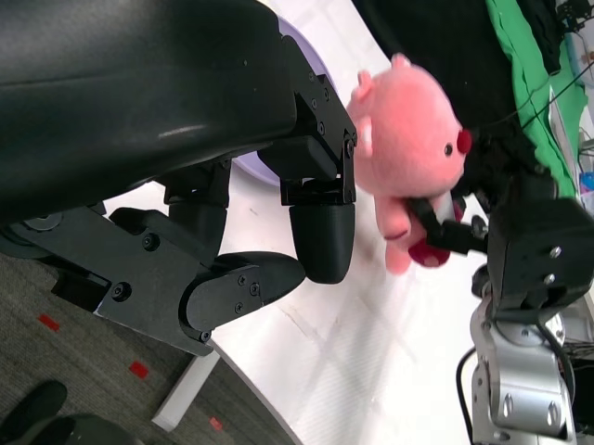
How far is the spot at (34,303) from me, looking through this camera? About 79.6 cm.
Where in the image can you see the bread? I can't see the bread here.
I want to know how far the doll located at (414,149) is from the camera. About 28.9 cm.
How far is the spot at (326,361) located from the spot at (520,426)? That's roughly 18.2 cm.
